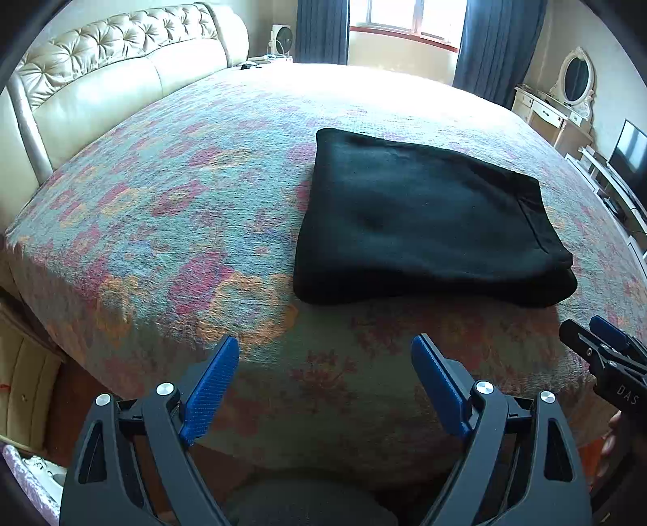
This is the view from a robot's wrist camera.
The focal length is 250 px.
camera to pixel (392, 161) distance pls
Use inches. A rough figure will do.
Its depth is about 11 in.
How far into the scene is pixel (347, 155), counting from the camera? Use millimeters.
It's about 271 mm away.
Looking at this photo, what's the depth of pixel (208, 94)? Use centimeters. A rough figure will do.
65 cm or so.
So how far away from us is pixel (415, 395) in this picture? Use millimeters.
Its depth is about 155 mm.
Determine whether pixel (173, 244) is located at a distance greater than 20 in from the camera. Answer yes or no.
No.
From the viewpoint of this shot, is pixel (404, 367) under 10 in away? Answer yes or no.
Yes.
